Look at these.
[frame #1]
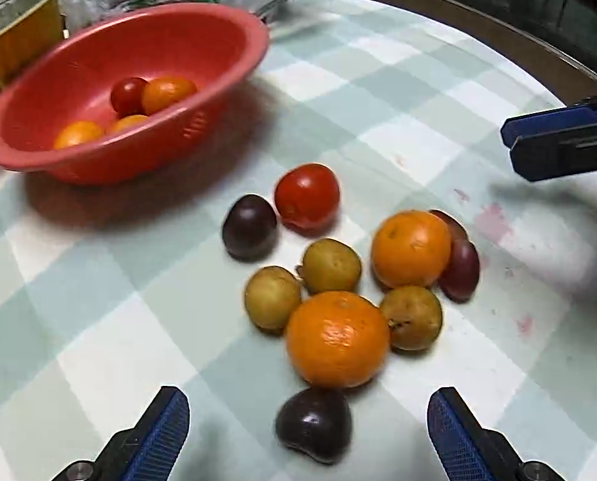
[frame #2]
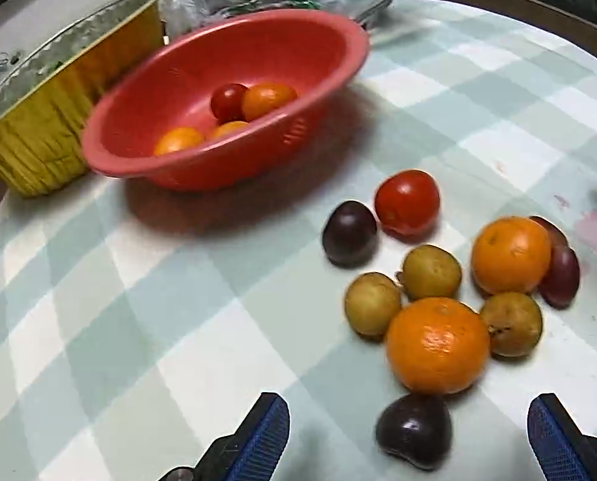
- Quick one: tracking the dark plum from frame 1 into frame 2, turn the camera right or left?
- Right
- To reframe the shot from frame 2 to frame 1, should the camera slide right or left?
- Right
